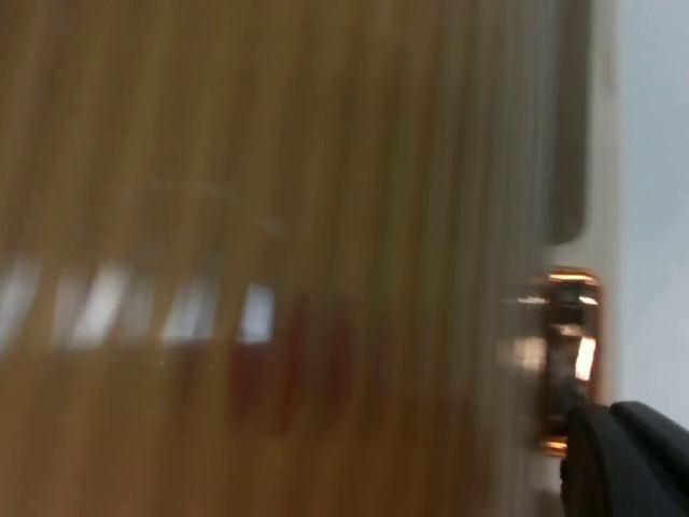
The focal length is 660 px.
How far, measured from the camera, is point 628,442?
99 mm

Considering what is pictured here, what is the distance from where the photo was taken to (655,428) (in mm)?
104

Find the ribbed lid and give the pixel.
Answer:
[269,215]

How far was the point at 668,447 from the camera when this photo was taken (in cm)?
9.7
